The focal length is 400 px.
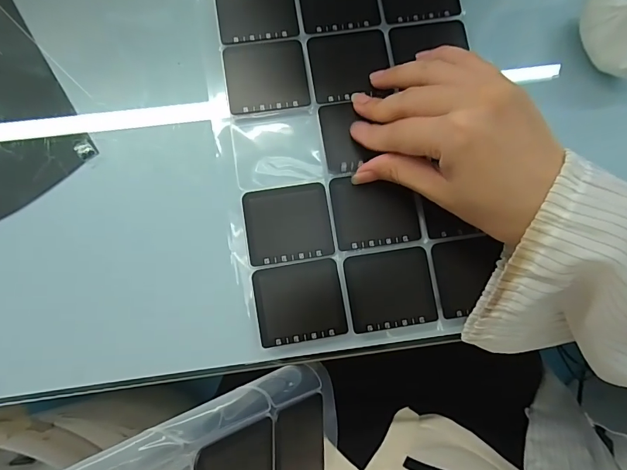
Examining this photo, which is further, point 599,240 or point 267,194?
point 267,194

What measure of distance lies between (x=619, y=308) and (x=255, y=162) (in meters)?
0.221

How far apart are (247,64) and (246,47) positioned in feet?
0.042

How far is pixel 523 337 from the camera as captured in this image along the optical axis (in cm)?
23.7

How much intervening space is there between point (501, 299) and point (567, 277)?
3.5 centimetres

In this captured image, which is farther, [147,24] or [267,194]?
[147,24]

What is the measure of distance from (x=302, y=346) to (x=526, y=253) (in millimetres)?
141

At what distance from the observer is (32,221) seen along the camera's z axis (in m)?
0.270

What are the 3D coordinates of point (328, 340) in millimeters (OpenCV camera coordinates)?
(10, 67, 254)

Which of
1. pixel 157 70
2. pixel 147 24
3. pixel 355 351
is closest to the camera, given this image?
pixel 355 351

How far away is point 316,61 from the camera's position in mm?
284

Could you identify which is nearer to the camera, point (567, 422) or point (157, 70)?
point (567, 422)

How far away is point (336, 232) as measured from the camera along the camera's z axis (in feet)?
0.871

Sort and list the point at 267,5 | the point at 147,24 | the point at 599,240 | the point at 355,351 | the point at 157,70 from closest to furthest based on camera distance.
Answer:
the point at 599,240
the point at 355,351
the point at 267,5
the point at 147,24
the point at 157,70

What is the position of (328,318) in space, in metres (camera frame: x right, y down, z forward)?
(0.010, 0.054, 0.256)

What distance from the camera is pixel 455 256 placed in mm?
264

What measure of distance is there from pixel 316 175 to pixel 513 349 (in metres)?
0.166

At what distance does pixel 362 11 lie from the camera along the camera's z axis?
290 mm

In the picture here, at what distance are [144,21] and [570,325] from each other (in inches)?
18.15

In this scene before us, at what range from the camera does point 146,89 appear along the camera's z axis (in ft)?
1.611

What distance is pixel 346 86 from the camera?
28.2 cm

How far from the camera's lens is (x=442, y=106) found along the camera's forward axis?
0.213 meters

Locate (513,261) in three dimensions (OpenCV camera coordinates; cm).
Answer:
(10.4, 1.4, 20.6)
